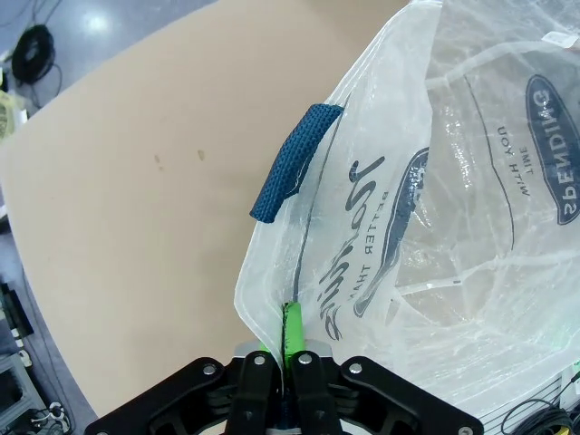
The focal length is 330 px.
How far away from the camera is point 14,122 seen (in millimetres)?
1150

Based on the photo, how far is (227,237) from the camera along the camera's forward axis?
38.0 cm

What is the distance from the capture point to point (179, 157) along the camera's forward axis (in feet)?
1.218

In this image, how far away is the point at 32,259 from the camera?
1.282 feet

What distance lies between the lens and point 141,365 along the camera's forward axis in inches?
15.92

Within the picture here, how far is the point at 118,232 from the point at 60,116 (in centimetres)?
19.0

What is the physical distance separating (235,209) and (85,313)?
267mm

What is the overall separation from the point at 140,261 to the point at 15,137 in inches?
11.44

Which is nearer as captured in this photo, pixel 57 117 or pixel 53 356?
pixel 57 117

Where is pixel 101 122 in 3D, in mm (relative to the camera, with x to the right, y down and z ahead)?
(-236, -132, 368)

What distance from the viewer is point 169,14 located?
1249mm

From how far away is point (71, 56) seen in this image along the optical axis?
1.277m

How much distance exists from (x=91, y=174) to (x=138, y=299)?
174mm

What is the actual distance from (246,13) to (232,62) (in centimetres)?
7.2

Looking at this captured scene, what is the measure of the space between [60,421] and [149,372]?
2018 millimetres

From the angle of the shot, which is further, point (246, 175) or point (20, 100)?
point (20, 100)

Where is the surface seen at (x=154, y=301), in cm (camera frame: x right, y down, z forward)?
(-16.4, 9.8, 39.1)

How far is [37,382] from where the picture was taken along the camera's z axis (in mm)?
1519

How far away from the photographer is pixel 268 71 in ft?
1.170

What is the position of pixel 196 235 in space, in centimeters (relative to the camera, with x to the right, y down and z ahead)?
(-10.3, 1.3, 38.1)

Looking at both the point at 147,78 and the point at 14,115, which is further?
the point at 14,115
